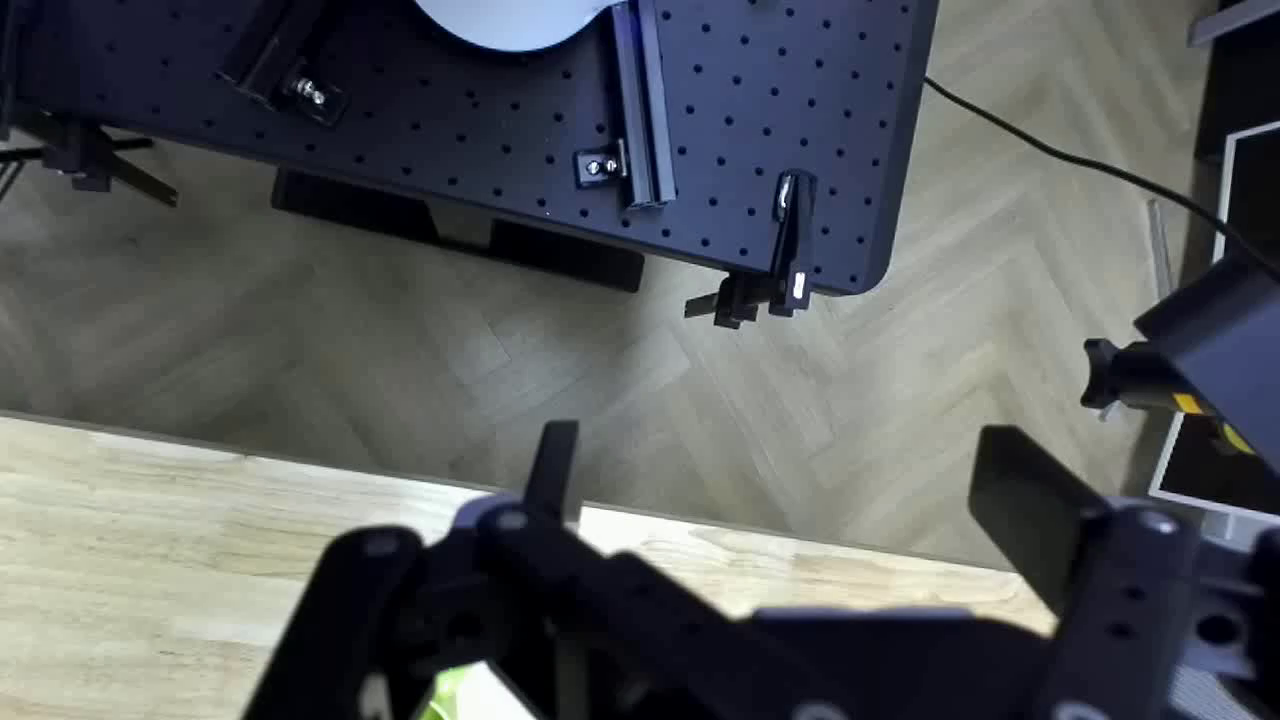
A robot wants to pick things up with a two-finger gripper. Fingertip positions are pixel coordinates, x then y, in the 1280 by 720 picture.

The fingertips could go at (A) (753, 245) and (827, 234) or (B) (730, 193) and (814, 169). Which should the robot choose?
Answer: A

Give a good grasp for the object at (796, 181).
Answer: [[761, 241], [819, 255]]

